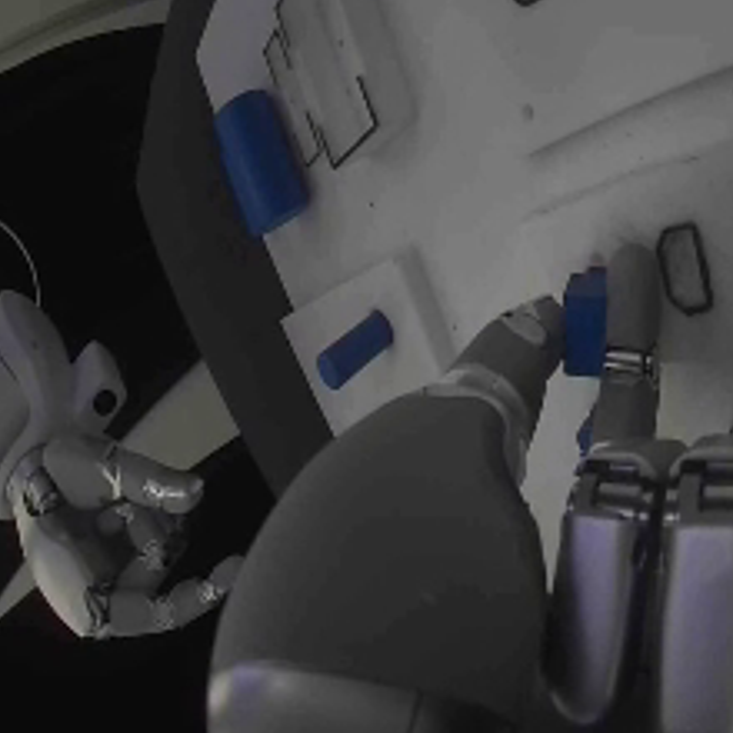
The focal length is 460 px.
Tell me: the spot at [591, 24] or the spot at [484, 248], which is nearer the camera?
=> The spot at [591, 24]
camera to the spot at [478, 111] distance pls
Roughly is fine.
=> ~15 centimetres
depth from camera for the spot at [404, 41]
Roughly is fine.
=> ~17 centimetres
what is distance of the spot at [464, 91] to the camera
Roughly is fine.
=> ~15 centimetres
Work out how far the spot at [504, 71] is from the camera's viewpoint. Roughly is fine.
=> ~13 centimetres
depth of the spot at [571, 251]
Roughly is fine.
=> ~14 centimetres
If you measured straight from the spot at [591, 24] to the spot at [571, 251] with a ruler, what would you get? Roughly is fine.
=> ~6 centimetres
